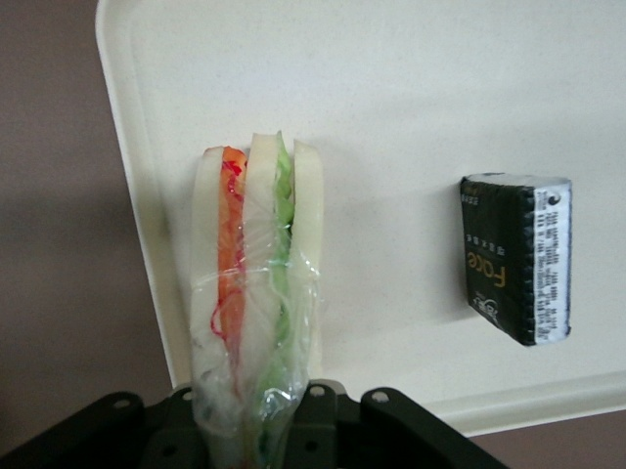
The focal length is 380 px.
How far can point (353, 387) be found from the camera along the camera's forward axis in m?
0.23

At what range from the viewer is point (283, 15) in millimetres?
179

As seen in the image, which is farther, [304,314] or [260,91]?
[260,91]

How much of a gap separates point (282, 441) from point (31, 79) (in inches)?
7.60

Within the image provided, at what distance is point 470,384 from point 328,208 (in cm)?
14.4

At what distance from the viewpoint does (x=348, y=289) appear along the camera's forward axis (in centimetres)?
21.3

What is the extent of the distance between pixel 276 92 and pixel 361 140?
0.160 ft

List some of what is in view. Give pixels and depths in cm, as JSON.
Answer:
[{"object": "tray", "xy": [441, 98], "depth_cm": 19.5}, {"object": "sandwich", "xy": [256, 284], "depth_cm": 13.0}]

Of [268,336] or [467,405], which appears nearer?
[268,336]

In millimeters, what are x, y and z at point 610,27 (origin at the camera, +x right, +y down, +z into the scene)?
(152, -109, 196)

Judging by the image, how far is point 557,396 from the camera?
0.24 metres

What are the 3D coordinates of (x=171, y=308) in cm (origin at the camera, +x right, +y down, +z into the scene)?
(-7.8, 3.7, 20.4)

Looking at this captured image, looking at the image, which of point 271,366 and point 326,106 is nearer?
point 271,366

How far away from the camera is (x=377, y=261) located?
0.21 metres

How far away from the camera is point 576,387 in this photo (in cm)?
24.4

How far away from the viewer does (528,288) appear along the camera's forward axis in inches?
6.44

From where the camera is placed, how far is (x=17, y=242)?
19.1 cm

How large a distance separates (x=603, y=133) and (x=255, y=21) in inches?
7.66
